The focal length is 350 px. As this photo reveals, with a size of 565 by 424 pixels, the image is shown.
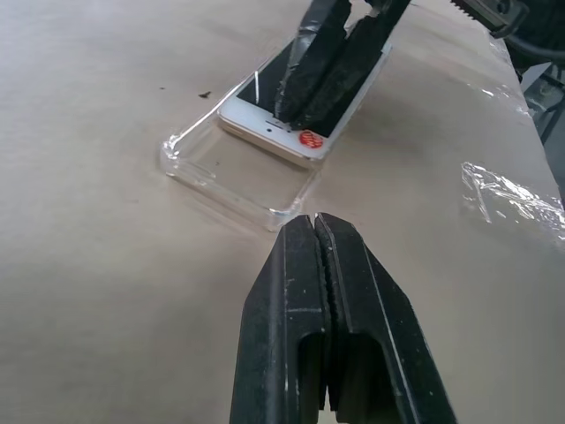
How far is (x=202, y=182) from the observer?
5.52 inches

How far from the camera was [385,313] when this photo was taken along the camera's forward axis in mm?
61

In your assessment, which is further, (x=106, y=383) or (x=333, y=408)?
(x=106, y=383)

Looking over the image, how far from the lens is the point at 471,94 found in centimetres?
27.4

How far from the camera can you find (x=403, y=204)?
170 mm

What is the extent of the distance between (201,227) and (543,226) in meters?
0.190

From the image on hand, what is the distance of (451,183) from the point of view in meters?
0.194

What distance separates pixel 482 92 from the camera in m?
0.283

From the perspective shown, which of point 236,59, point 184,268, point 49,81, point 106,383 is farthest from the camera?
point 236,59

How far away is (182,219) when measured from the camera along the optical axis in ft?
0.418

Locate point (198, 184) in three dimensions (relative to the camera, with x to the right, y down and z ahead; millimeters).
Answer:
(-34, -12, 139)

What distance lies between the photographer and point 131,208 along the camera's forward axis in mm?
124

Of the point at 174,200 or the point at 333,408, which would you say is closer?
the point at 333,408

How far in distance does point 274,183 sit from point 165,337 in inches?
3.05

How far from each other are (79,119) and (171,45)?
78 millimetres

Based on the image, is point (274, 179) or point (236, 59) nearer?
point (274, 179)

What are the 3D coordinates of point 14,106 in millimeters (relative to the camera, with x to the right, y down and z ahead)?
(-106, -42, 136)

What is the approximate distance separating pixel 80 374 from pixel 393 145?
0.177m

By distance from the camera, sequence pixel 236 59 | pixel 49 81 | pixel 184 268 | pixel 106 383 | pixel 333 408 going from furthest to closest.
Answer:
pixel 236 59 → pixel 49 81 → pixel 184 268 → pixel 106 383 → pixel 333 408

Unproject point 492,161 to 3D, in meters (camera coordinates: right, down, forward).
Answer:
(0.134, -0.033, 0.222)

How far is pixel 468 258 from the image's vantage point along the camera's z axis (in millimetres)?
161

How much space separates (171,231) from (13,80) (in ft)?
0.321

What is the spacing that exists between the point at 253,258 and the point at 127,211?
0.048 metres
